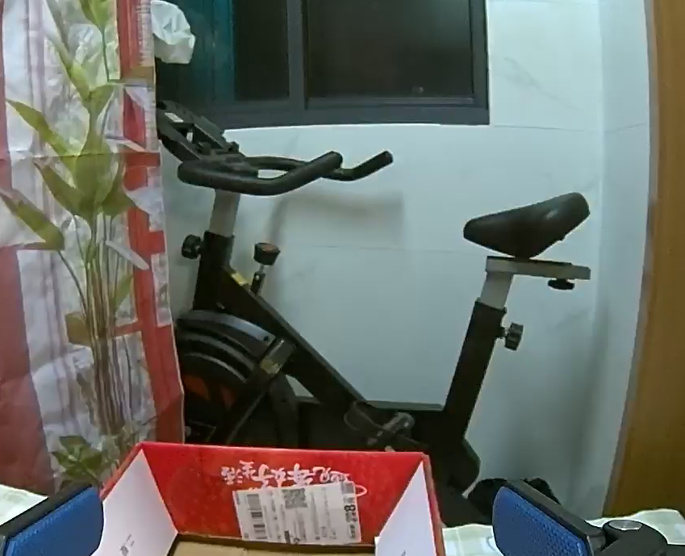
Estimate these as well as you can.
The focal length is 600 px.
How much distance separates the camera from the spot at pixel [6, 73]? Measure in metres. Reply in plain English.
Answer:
Measured from the camera, the spot at pixel [6, 73] is 0.75 meters away.
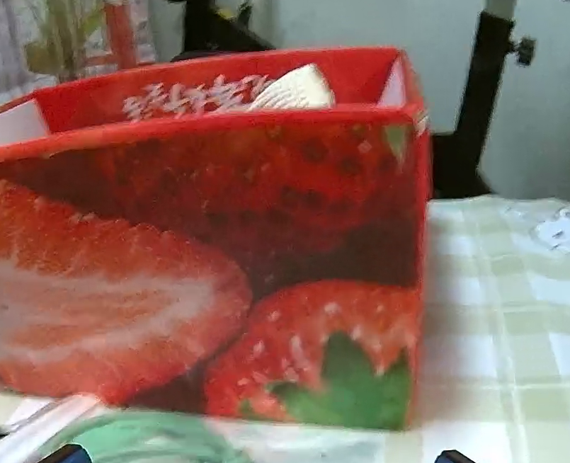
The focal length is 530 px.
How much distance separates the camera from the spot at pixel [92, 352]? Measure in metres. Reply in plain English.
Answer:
Measured from the camera, the spot at pixel [92, 352] is 0.21 meters away.
